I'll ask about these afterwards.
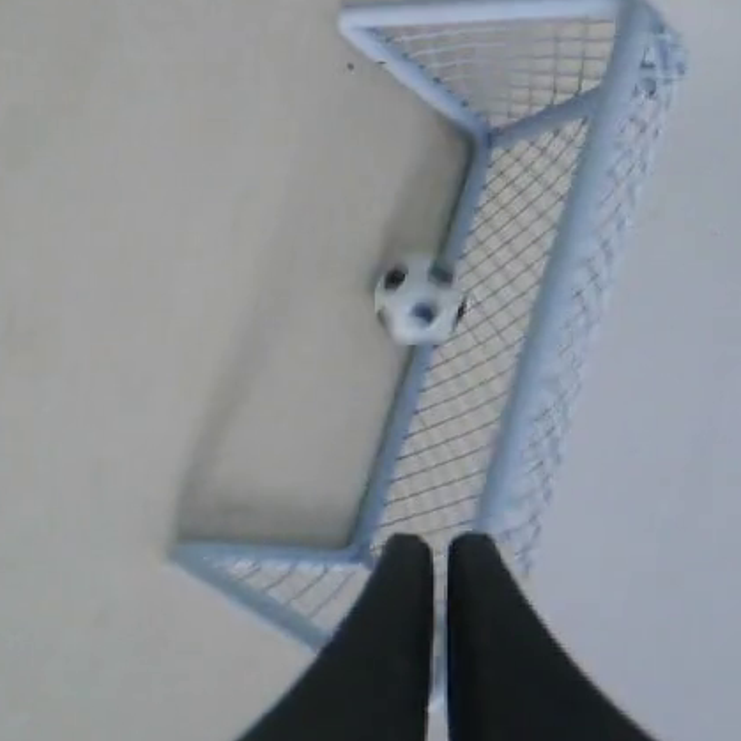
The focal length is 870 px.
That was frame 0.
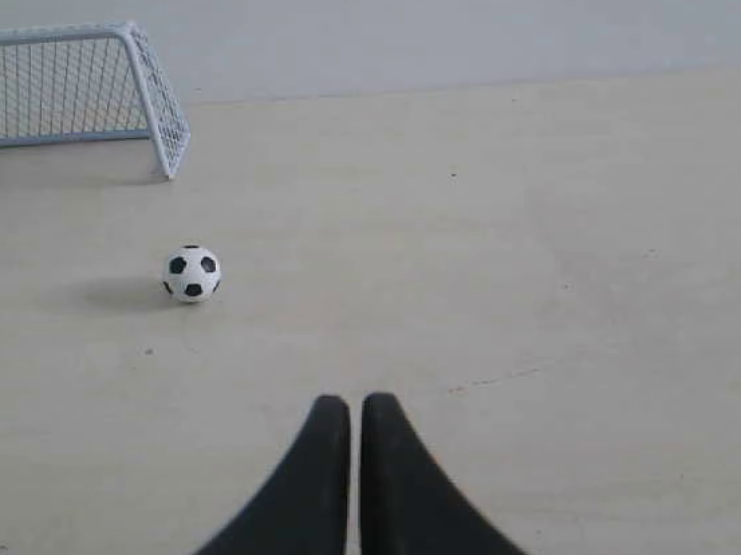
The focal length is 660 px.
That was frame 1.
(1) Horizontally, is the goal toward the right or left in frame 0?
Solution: right
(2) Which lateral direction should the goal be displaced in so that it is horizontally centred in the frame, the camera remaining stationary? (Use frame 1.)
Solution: right
